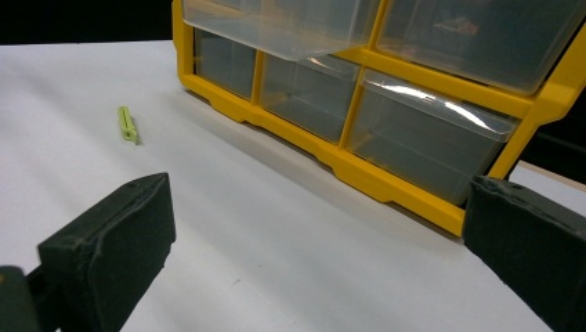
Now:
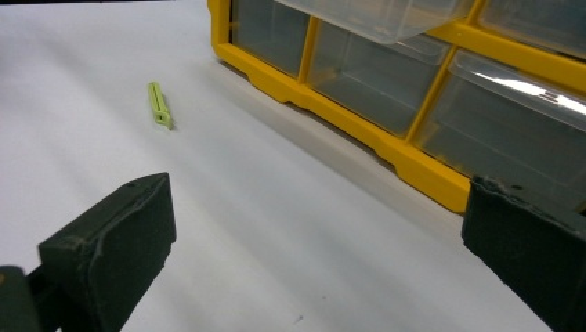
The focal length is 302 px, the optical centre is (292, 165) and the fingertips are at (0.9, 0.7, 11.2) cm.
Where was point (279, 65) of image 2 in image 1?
[238, 92]
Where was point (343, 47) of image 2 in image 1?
[291, 75]
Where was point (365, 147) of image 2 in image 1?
[308, 154]
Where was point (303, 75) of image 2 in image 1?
[255, 98]
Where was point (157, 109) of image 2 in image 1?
[125, 128]
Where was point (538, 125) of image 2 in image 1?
[441, 128]
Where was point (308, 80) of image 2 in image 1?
[260, 102]
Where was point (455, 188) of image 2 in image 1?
[382, 183]
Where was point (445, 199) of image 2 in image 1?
[374, 193]
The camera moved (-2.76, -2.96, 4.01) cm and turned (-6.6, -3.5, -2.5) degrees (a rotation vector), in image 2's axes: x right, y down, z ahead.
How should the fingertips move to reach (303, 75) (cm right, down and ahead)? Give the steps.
In image 1: (255, 98)
Lens distortion: small
With the camera's turn undone = (255, 98) rotated by (6.6, 3.5, 2.5) degrees = (277, 60)
Disparity in x = 277 - 303 = -26 px
Pixels from centre = 277 - 292 = -15 px
Depth = (focal length * move right - pixels from centre * move ahead) / disparity = (302 * (-2.76) - (-15) * 4.01) / (-26) = (-833.52 - (-60.15)) / (-26) = -773.37 / (-26) = 29.7 cm
Right of the camera = (x - centre x) * depth / focal length = (303 - 292) * 29.7 / 302 = 1.1 cm
Down from the camera = (y - centre y) * depth / focal length = (75 - 165) * 29.7 / 302 = -8.9 cm
Offset = (right, down, depth) - fingertips = (1.1, -8.9, 29.7) - (0.9, 0.7, 11.2) = (0.2, -9.6, 18.5) cm
Between the fingers? no
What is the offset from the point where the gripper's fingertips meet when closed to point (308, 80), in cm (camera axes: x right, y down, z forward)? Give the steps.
In image 1: (260, 102)
Lens distortion: small
With the camera's turn undone = (260, 102) rotated by (6.6, 3.5, 2.5) degrees = (281, 64)
Disparity in x = 281 - 308 = -27 px
Pixels from centre = 281 - 292 = -11 px
Depth = (focal length * move right - pixels from centre * move ahead) / disparity = (302 * (-2.76) - (-11) * 4.01) / (-27) = (-833.52 - (-44.11)) / (-27) = -789.41 / (-27) = 29.2 cm
Right of the camera = (x - centre x) * depth / focal length = (308 - 292) * 29.2 / 302 = 1.5 cm
Down from the camera = (y - centre y) * depth / focal length = (80 - 165) * 29.2 / 302 = -8.2 cm
Offset = (right, down, depth) - fingertips = (1.5, -8.2, 29.2) - (0.9, 0.7, 11.2) = (0.6, -8.9, 18.0) cm
Between the fingers? no
